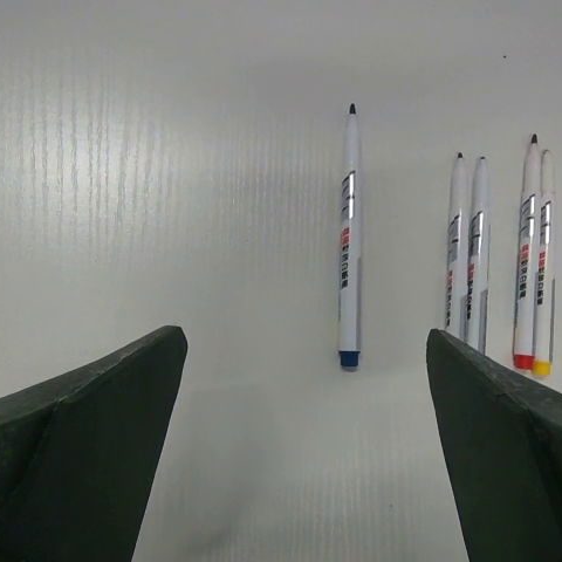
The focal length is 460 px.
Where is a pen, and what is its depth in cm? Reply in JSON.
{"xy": [350, 264], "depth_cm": 23.0}
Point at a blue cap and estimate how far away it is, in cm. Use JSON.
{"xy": [350, 357], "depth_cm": 22.3}
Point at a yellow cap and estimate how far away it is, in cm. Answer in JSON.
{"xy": [542, 368], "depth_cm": 24.4}
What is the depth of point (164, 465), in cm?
20.3
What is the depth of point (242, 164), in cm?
22.4
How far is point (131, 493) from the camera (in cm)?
11.2
